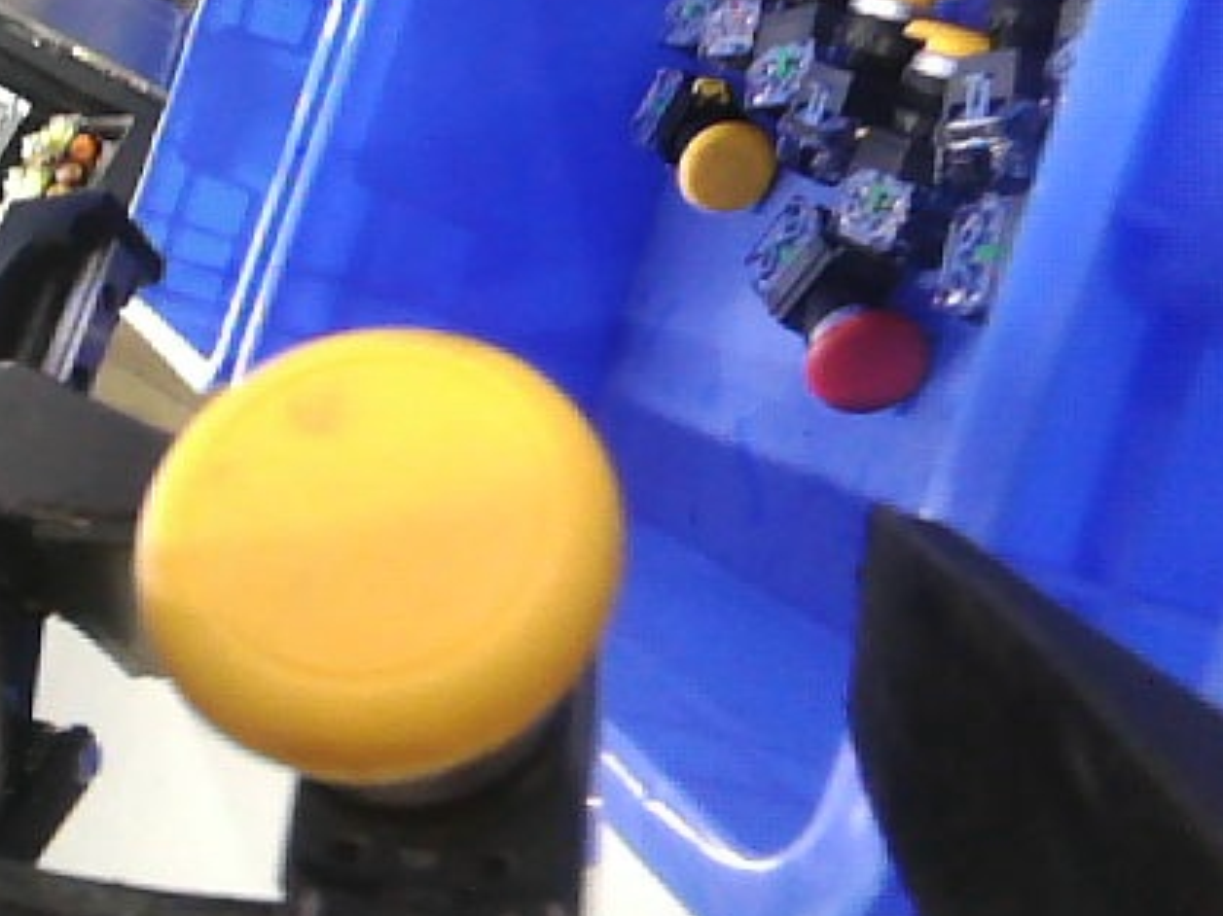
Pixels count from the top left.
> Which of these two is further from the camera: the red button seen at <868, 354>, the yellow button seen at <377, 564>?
The red button
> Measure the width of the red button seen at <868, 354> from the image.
36 millimeters
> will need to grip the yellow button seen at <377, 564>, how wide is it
35 millimeters
